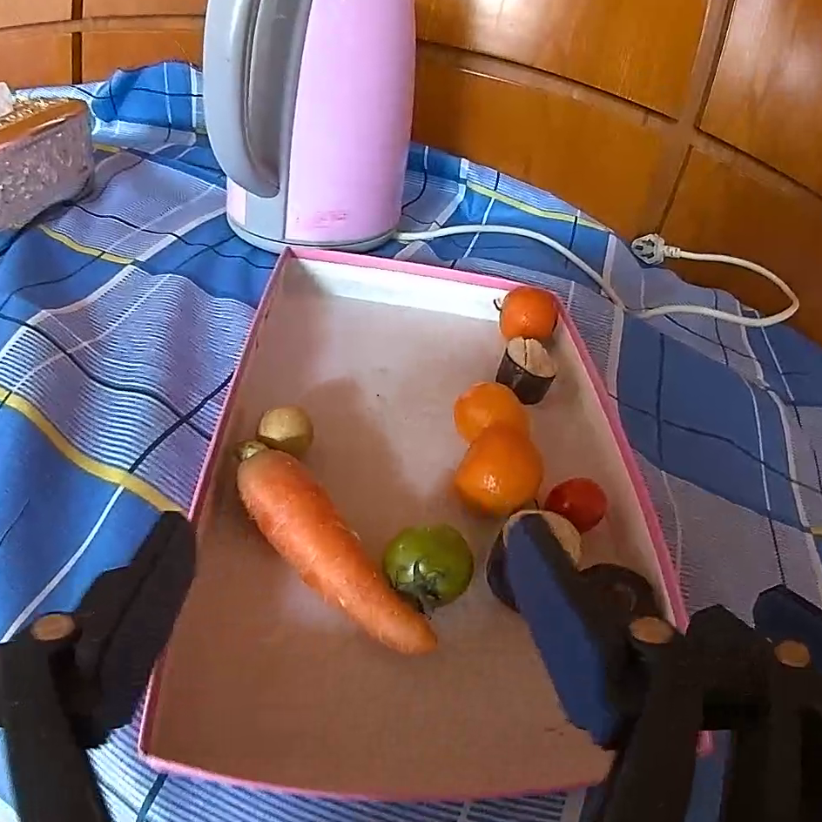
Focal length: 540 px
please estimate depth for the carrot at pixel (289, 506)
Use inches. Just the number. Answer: 7.4
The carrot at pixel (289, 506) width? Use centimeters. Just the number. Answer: 2.5
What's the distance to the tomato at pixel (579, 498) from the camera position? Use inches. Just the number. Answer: 8.5
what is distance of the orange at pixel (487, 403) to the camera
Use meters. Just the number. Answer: 0.246
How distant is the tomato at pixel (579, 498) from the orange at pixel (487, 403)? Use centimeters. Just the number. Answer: 6.3
